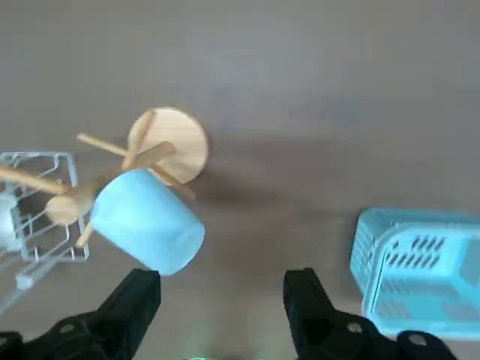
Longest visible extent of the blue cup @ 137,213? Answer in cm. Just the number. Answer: 10.0
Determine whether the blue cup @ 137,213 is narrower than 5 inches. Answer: Yes.
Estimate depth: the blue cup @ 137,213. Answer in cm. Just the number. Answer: 25.2
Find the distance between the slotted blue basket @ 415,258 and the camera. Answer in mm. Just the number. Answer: 625
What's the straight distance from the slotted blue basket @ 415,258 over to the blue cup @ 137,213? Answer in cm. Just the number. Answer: 61.4
